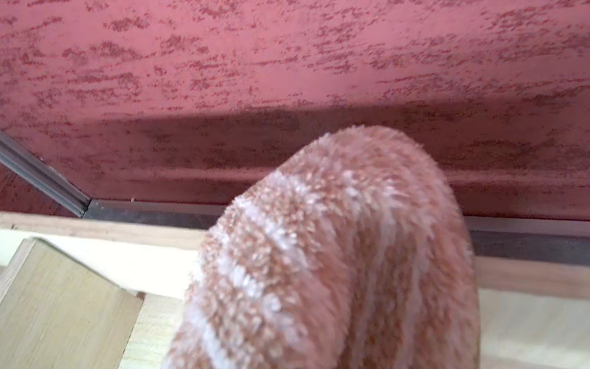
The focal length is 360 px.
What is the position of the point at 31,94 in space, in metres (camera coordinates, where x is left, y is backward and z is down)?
(0.404, -0.543, -0.127)

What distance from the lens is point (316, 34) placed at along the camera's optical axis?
0.355 metres

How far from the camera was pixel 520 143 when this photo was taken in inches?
16.21

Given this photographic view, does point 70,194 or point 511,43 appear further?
point 70,194

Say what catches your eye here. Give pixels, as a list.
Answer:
- cloth (314, 328)

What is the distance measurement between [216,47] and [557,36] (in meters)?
0.320

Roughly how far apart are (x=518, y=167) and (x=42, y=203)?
0.870 meters

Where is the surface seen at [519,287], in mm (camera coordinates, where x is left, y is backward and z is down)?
(-77, -122, 33)

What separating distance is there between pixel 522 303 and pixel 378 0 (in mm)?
267

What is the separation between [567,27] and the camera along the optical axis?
30.3cm

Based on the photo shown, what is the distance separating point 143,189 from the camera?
723mm

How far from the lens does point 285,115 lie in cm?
45.8

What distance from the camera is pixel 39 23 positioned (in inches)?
16.59

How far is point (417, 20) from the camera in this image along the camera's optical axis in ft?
1.064

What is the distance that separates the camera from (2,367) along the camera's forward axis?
198mm

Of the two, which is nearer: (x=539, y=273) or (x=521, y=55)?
(x=539, y=273)

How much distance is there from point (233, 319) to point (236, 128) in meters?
0.439

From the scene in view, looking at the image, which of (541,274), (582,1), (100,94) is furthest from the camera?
(100,94)
